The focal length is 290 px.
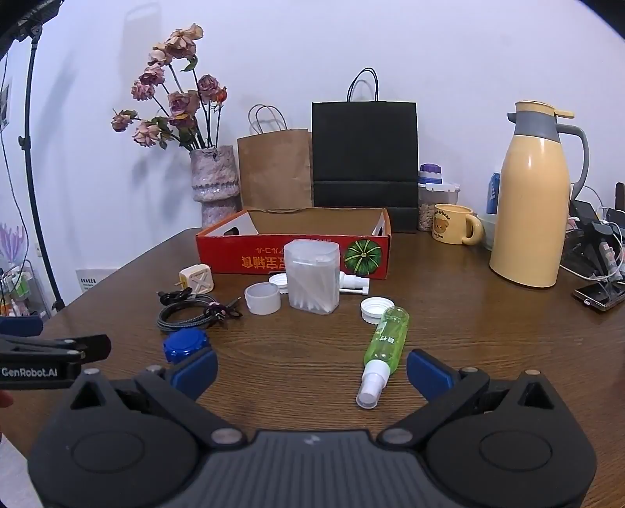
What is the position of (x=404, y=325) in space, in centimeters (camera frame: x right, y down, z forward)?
(9.2, 4.4, 28.6)

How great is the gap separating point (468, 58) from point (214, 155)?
2.540ft

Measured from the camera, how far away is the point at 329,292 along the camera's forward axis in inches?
13.84

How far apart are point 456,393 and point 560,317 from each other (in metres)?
0.393

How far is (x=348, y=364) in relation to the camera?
27.6 cm

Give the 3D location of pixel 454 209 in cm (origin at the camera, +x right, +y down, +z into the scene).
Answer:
(34.2, -17.9, 63.6)

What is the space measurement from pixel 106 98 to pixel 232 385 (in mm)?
1159

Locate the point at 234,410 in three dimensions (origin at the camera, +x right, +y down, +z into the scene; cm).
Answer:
(-6.8, 10.9, 22.5)

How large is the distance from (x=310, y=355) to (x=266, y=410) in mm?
82

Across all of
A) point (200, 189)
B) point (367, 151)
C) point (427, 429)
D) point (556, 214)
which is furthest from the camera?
point (200, 189)

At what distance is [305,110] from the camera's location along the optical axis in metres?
0.702

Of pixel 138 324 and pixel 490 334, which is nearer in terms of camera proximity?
pixel 490 334

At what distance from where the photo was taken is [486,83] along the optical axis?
1.891 feet

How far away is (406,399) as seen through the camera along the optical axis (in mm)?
227

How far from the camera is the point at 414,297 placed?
39.0 centimetres

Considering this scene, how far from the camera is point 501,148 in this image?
2.143ft

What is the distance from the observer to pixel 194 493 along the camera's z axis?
37 millimetres

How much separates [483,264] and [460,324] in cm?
23.9

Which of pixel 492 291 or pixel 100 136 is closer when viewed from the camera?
pixel 492 291

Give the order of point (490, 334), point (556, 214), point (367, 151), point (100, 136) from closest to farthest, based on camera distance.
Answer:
point (490, 334)
point (556, 214)
point (367, 151)
point (100, 136)

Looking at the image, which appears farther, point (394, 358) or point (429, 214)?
point (429, 214)

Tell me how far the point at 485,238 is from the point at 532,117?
297mm

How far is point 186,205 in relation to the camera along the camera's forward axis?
86.9cm
